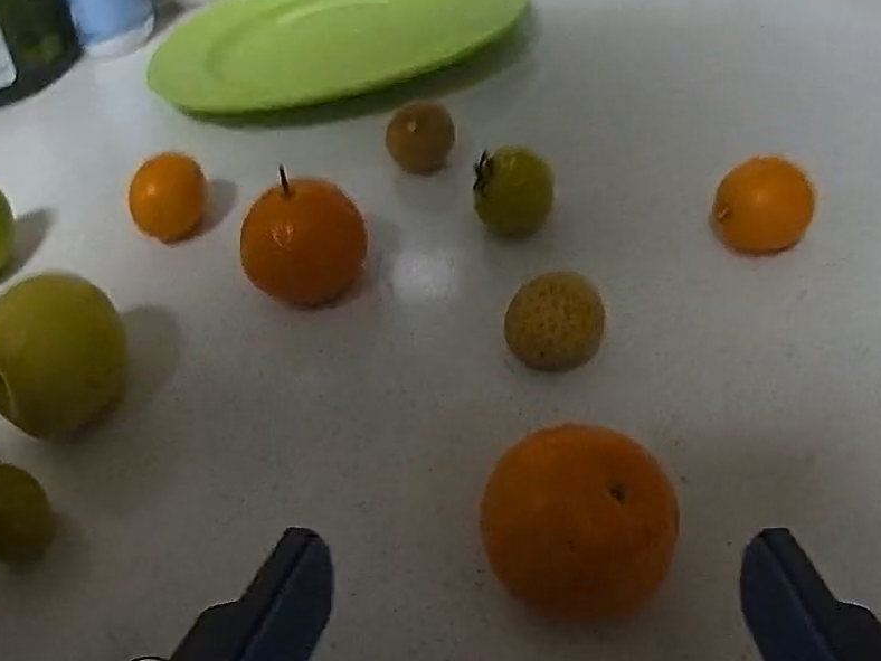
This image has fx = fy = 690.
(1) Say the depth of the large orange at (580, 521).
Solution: 5.0 inches from the camera.
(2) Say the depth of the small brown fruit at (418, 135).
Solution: 9.8 inches from the camera.
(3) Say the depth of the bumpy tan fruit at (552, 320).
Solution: 7.1 inches from the camera.
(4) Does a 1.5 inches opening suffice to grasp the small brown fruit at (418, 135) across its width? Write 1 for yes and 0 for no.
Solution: 1
